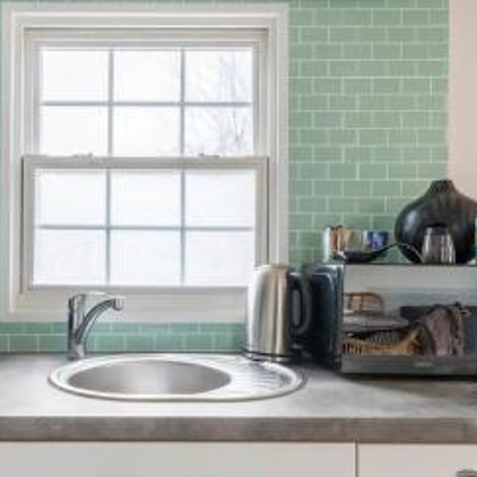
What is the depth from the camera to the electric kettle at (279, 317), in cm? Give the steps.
Edge pixels: (279, 263), (279, 359)
True size parallel to the image plane ≈ 28.1 cm
Apparent size = 359 - 263 = 96 px
Focal length ≈ 540 px
Distance from the camera = focal length * true size / apparent size = 540 * 28.1 / 96 = 158.1 cm
